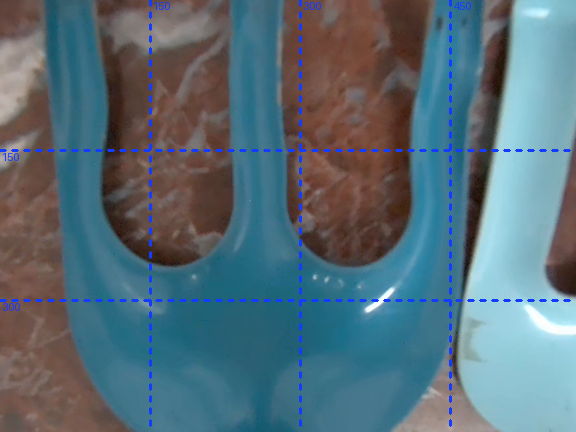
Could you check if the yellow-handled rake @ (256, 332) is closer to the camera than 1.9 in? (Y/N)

N

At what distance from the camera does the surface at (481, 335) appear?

around 3.3 in

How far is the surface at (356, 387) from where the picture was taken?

around 3.0 in

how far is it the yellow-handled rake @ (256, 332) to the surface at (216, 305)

around 0.3 in

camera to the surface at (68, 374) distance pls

around 3.3 in

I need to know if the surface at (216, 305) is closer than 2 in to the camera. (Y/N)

N

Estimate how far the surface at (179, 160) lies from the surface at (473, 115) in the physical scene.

around 2.1 in

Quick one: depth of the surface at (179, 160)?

around 3.2 in

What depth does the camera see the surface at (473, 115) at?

around 3.2 in

